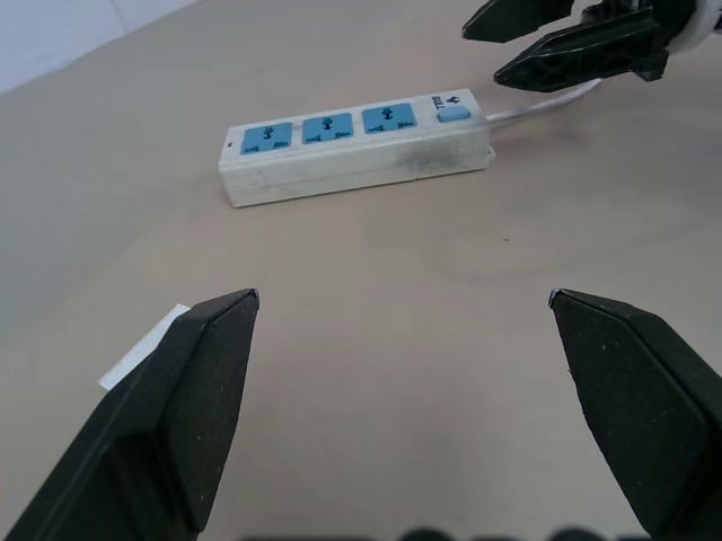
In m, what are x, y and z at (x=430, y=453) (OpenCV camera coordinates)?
(0.026, 0.068, 0.167)

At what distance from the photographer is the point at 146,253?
0.916ft

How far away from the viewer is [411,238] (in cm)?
26.0

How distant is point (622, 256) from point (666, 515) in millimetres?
192

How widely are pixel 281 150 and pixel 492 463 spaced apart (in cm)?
21.9

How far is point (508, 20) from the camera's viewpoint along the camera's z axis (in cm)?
27.8

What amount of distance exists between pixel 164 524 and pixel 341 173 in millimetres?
251

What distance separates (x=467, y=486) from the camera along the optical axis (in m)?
0.16

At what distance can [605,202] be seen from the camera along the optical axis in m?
0.26

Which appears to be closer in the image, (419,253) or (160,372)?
(160,372)

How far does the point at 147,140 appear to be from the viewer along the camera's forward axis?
38.2cm

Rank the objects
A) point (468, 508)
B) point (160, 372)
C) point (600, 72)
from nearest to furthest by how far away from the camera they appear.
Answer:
point (160, 372)
point (468, 508)
point (600, 72)

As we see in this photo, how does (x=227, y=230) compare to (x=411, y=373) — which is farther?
(x=227, y=230)

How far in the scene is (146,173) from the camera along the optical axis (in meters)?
0.35

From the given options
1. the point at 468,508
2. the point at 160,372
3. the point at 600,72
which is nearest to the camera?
the point at 160,372

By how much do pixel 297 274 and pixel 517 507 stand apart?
0.16m

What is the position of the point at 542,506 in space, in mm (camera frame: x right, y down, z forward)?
(62, 81, 151)

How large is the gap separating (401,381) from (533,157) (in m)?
0.19

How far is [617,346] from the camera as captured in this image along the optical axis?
0.249 feet

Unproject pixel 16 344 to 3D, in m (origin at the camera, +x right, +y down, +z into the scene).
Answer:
(-0.185, 0.039, 0.237)

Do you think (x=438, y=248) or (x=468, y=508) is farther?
(x=438, y=248)

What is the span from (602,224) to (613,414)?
19.9cm

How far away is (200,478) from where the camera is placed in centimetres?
6.9
